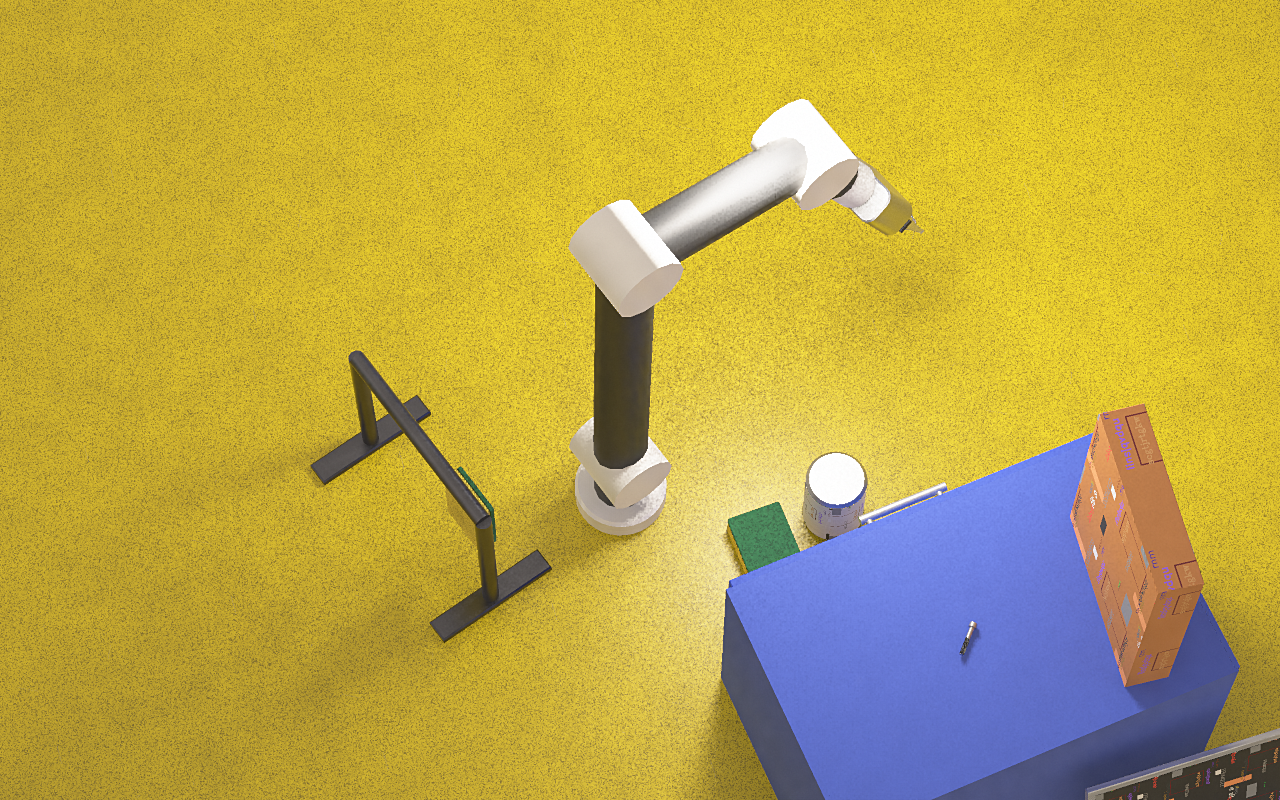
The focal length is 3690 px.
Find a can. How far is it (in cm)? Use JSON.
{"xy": [834, 494], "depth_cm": 440.3}
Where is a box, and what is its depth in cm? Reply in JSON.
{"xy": [1135, 545], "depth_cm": 389.3}
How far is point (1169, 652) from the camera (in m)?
4.032
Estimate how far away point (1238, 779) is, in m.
4.217
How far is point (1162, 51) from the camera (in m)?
4.773
